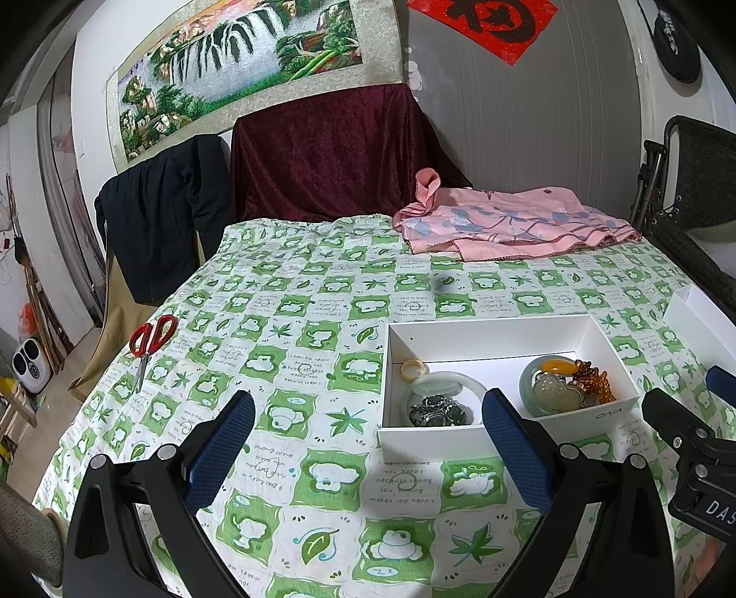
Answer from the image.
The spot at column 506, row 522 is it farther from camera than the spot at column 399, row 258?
No
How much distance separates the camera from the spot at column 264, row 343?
Looks like 28.4 cm.
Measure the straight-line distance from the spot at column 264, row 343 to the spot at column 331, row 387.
Roughly 10.1 cm in a straight line.
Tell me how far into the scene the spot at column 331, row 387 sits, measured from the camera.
Roughly 22.8 cm.
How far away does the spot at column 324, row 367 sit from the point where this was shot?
About 24.8 cm from the camera.
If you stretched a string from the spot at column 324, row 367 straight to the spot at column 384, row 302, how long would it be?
10.7 cm
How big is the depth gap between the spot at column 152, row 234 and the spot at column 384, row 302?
Just about 33.5 cm.
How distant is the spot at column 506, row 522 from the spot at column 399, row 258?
About 34.7 cm, straight-line.
